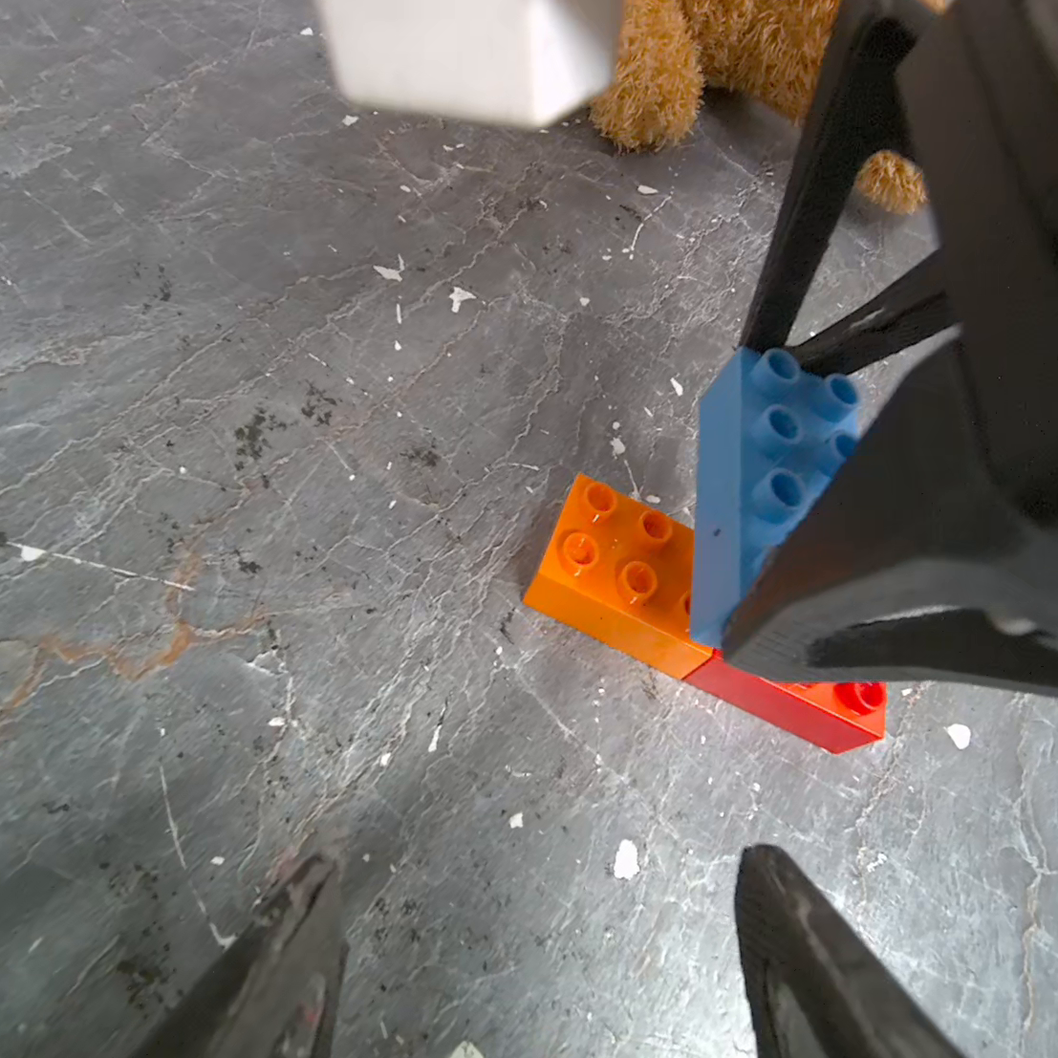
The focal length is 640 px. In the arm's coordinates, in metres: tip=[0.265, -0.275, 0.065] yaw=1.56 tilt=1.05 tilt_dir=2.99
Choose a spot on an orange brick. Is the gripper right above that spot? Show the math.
Orange brick: pixel (615, 580)
Where the gripper would land: (488, 923)
Error right in the image ≈ 0.025 m
Error up in the image ≈ 0.069 m
Image right, in the arm's axes = (cos(yaw), sin(yaw)) = (cos(1.56), sin(1.56)) = (0.011, 1.000)
Image up, in the arm's axes = (-sin(yaw), cos(yaw)) = (-1.000, 0.011)
Move = error right * image right + error up * image up = 0.025 * (0.011, 1.000) + 0.069 * (-1.000, 0.011) = (-0.069, 0.026) m
Target = tip + move = (0.265, -0.275) + (-0.069, 0.026) = (0.196, -0.249) m
Distance to move = sqrt((-0.069)^2 + 0.026^2) = 0.074 m
Lined up (within 0.02 m)? 0.074 >= 0.02, so no
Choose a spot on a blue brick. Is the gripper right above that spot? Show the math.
Blue brick: pixel (773, 413)
Where the gripper would land: (488, 923)
Error right in the image ≈ 0.048 m
Error up in the image ≈ 0.088 m
Image right, in the arm's axes = (cos(yaw), sin(yaw)) = (cos(1.56), sin(1.56)) = (0.011, 1.000)
Image up, in the arm's axes = (-sin(yaw), cos(yaw)) = (-1.000, 0.011)
Move = error right * image right + error up * image up = 0.048 * (0.011, 1.000) + 0.088 * (-1.000, 0.011) = (-0.087, 0.049) m
Target = tip + move = (0.265, -0.275) + (-0.087, 0.049) = (0.178, -0.226) m
Distance to move = sqrt((-0.087)^2 + 0.049^2) = 0.100 m
Lined up (within 0.02 m)? 0.100 >= 0.02, so no
